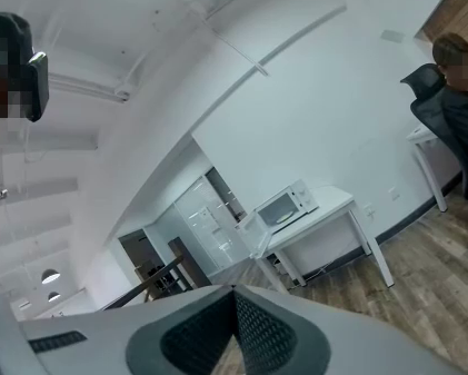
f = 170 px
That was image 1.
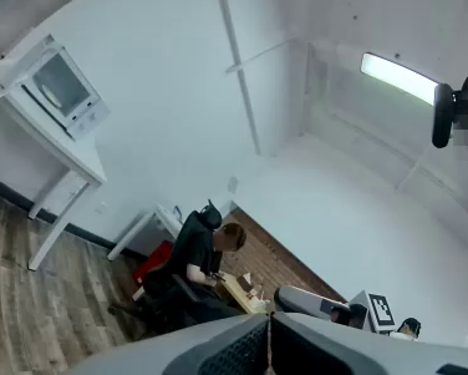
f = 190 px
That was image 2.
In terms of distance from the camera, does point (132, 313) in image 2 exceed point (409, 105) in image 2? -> no
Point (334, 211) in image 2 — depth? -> Measured from the camera, point (334, 211) in image 2 is 2.19 m away.
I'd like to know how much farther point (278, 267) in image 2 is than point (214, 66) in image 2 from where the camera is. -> From the viewpoint, point (278, 267) in image 2 is farther than point (214, 66) in image 2 by approximately 0.47 m.
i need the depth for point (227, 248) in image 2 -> Point (227, 248) in image 2 is at a depth of 1.52 m.
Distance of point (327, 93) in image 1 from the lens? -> Looking through the camera, point (327, 93) in image 1 is about 1.41 m away.
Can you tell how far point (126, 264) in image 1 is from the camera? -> The z-distance from the camera to point (126, 264) in image 1 is 3.85 m.
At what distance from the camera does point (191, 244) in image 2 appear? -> The distance from the camera to point (191, 244) in image 2 is 1.36 m.
